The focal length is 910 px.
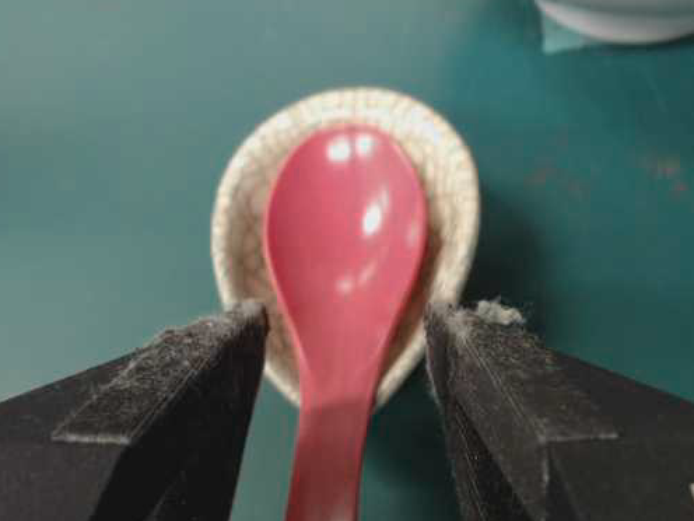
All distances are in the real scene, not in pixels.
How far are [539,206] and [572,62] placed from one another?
52 millimetres

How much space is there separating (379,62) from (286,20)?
39mm

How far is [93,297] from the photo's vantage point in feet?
0.801

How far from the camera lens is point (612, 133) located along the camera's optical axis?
243 millimetres

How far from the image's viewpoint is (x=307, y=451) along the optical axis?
0.164 meters

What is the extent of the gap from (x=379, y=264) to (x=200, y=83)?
11.3 centimetres

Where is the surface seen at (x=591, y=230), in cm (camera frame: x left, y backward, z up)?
(-6.1, -22.8, 0.8)

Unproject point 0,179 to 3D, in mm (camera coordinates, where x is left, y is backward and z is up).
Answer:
(104, -276, 24)

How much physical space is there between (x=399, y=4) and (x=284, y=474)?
0.514 feet

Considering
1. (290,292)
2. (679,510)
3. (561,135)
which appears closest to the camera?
(679,510)

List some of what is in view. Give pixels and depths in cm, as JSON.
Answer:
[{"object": "little dish", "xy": [458, 198], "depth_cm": 20.6}]

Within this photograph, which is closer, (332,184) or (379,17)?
(332,184)

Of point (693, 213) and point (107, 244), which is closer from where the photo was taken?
point (693, 213)

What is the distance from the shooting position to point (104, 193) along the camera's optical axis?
266 mm

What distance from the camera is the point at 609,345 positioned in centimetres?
20.9

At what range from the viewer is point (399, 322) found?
0.194 m

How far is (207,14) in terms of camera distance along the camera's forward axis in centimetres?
30.4

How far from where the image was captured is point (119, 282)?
246 millimetres
